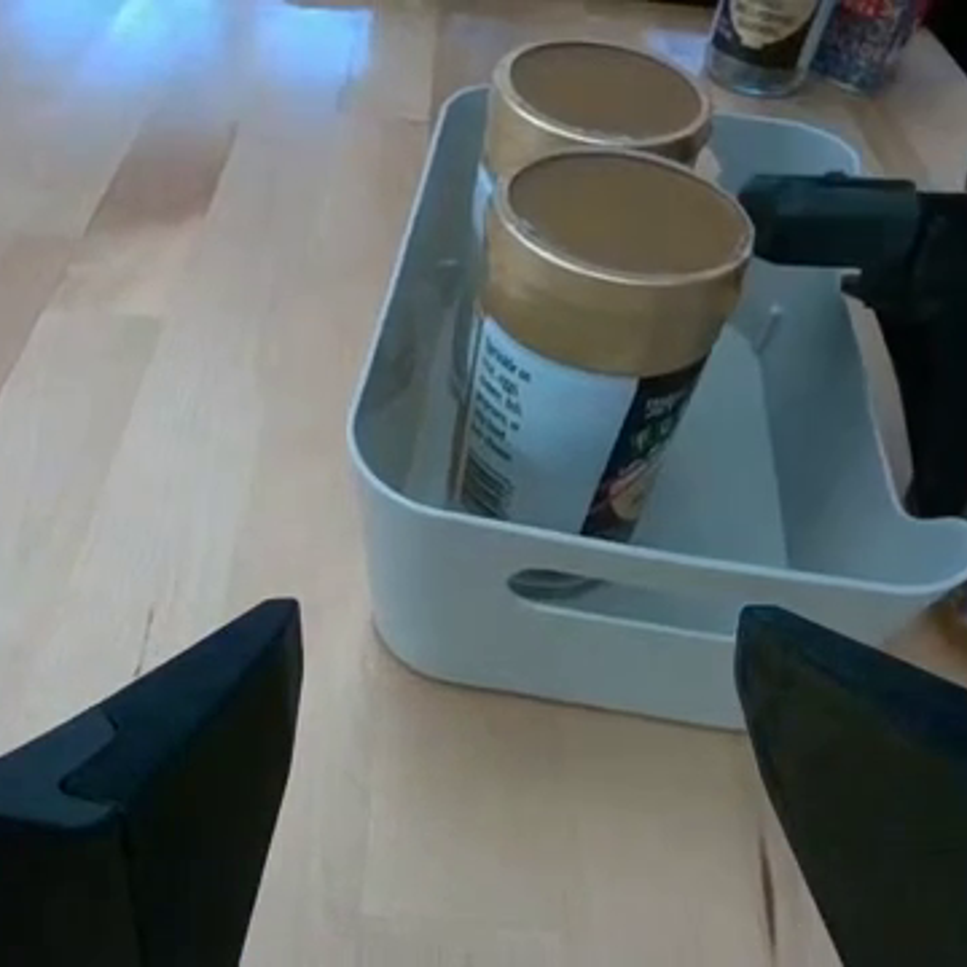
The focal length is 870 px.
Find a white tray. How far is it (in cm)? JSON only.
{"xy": [777, 525], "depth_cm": 28.3}
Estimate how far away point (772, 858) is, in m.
0.217
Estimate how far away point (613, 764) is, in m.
0.231
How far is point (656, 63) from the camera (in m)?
0.239
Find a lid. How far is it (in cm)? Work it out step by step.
Position in the image: (616, 240)
Opposite edges: (484, 228), (739, 292)
Size in the image = √((739 - 484)² + (292 - 228)²) = 263 px
Physical size ≈ 5.7 cm
Distance from the camera = focal length × physical size / size in the image = 870 × 5.7 / 263 = 18.9 cm
